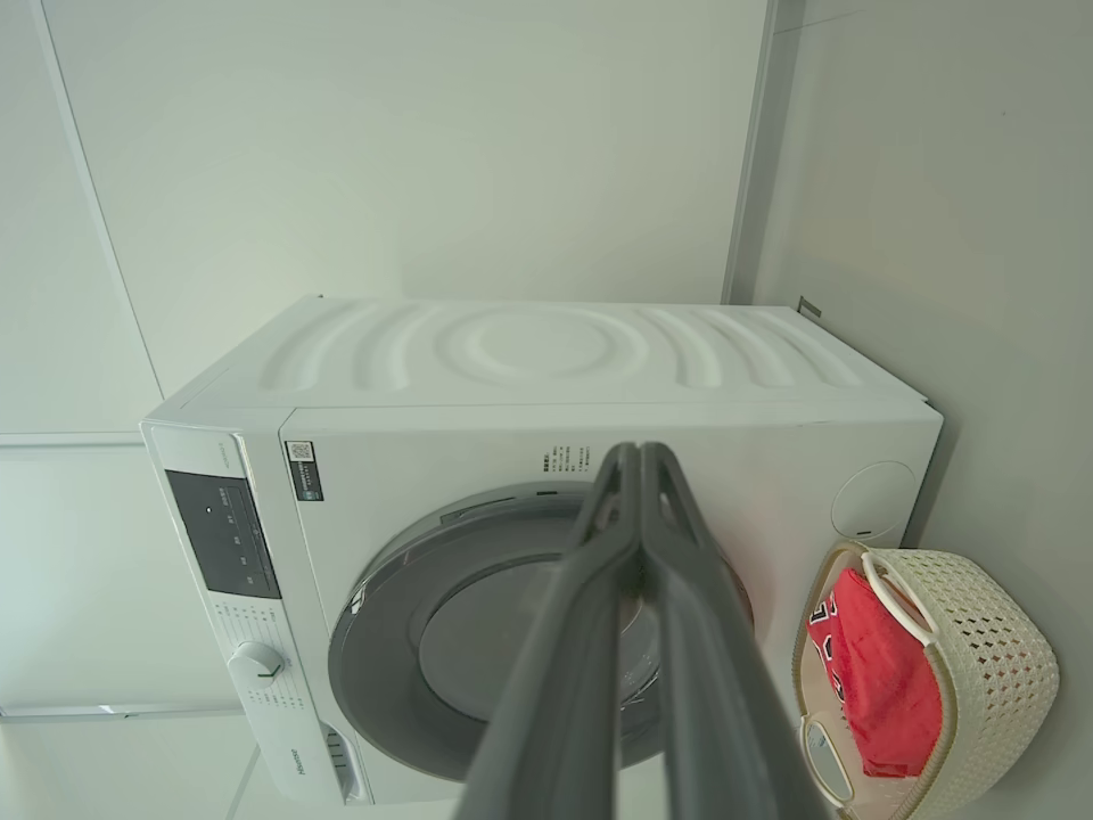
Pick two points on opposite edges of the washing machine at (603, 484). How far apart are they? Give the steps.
Real size ≈ 80.2 cm
Edge pixels: (202, 597), (920, 396)
Size in the image = √((920 - 202)² + (597 - 396)²) = 746 px
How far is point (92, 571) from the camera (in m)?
1.182
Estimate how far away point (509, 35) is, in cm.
88.1
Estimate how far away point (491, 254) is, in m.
1.048
